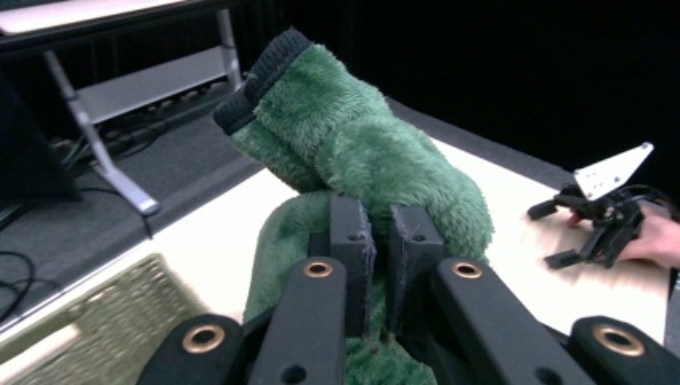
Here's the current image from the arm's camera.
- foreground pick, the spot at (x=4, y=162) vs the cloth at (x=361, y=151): cloth at (x=361, y=151)
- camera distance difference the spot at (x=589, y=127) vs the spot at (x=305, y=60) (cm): 106.2
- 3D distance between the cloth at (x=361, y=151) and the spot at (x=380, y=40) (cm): 167.6
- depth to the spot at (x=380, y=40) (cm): 161.8
